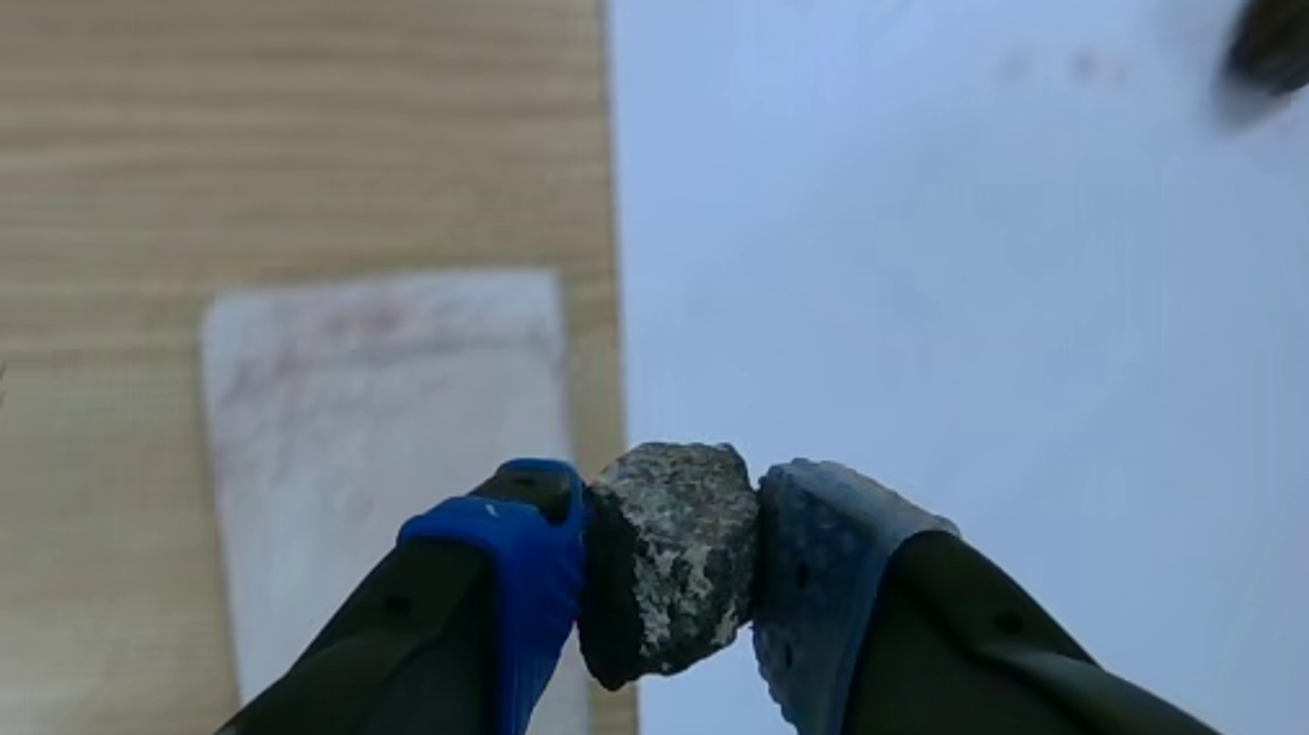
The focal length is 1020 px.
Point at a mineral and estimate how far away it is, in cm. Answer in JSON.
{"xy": [671, 555], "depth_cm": 13.3}
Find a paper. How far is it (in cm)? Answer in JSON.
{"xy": [961, 244], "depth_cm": 19.0}
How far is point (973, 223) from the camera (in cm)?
19.0
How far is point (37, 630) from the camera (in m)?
0.19
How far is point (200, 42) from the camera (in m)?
0.18
